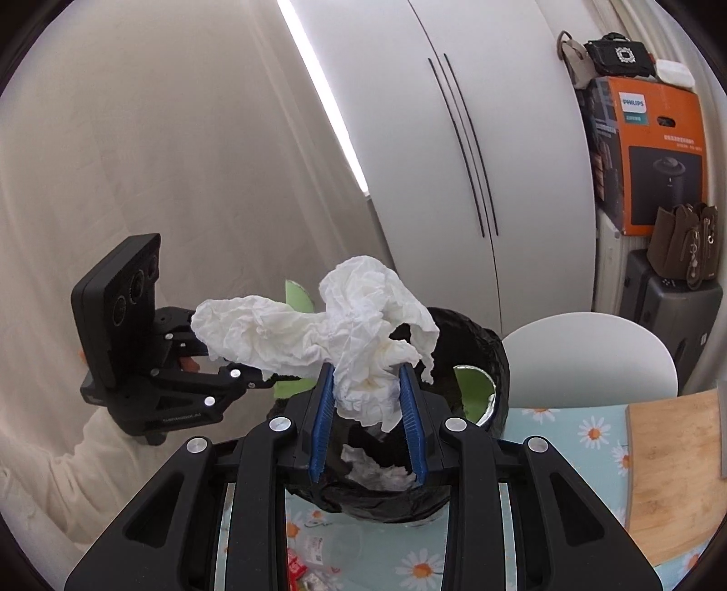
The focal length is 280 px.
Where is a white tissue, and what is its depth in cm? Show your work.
Position in the image: (256, 331)
Edge pixels: (299, 376), (352, 258)
Size in the image = √((352 − 299)² + (376 − 258)²) = 129 px
Actual size ≈ 6.7 cm
Distance = focal length × actual size ÷ size in the image = 280 × 6.7 ÷ 129 = 14.5 cm
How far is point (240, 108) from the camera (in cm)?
62.6
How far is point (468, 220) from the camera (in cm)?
111.0
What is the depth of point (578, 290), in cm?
102.1
